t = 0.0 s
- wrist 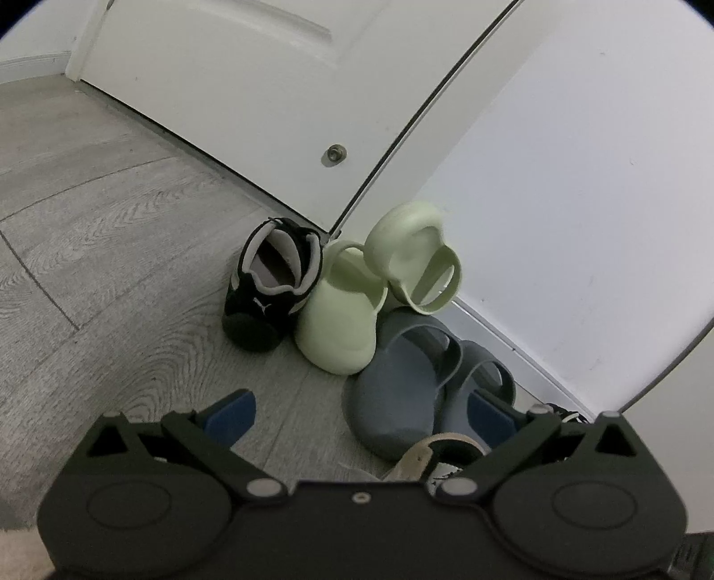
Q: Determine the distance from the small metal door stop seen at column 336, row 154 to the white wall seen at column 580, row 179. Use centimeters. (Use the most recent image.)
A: 41.5
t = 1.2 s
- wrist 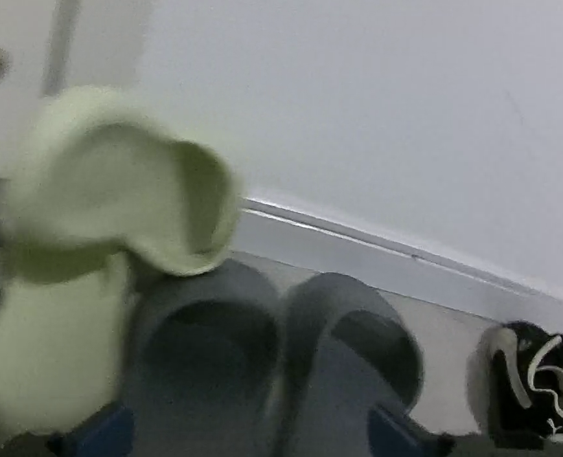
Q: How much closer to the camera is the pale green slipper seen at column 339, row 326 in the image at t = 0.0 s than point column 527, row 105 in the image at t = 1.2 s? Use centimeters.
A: 8.5
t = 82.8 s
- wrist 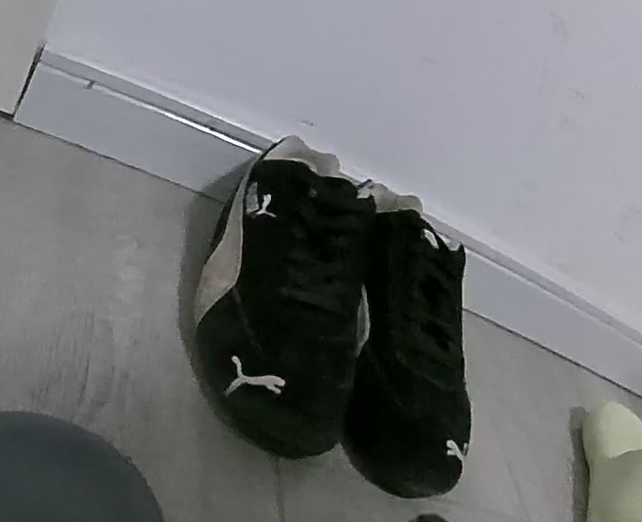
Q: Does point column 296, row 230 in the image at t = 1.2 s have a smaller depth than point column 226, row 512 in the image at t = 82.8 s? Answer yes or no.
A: no
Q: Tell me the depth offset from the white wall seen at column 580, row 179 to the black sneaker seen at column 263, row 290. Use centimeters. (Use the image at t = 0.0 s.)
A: -15.6
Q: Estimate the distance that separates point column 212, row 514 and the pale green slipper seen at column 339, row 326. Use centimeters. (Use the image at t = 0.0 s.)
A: 34.4
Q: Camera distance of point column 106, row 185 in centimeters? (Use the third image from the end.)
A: 35.3
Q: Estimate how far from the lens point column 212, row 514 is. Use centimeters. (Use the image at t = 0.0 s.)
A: 4.9
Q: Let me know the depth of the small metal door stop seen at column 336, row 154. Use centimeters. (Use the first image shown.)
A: 50.8
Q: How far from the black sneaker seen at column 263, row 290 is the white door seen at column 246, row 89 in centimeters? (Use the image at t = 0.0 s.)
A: 42.0
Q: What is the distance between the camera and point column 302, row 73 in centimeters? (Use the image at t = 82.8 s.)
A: 55.3
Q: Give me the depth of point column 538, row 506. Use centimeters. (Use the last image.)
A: 49.2
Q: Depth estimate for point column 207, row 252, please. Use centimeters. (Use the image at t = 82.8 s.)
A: 52.0
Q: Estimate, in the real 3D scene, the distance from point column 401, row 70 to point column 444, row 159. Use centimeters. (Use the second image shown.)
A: 11.4
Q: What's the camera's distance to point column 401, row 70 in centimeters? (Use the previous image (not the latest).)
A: 45.6
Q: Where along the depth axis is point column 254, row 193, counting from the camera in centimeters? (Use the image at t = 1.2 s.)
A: 52.7
